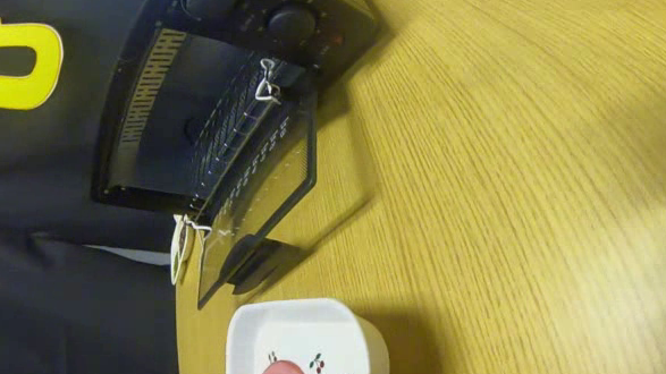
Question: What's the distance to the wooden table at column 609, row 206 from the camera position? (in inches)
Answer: 4.7 inches

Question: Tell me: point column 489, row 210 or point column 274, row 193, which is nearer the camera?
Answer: point column 489, row 210

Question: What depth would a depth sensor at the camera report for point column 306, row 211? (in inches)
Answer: 12.1 inches

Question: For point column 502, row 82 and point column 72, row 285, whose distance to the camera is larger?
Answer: point column 72, row 285

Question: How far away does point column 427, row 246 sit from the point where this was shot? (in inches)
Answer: 7.6 inches

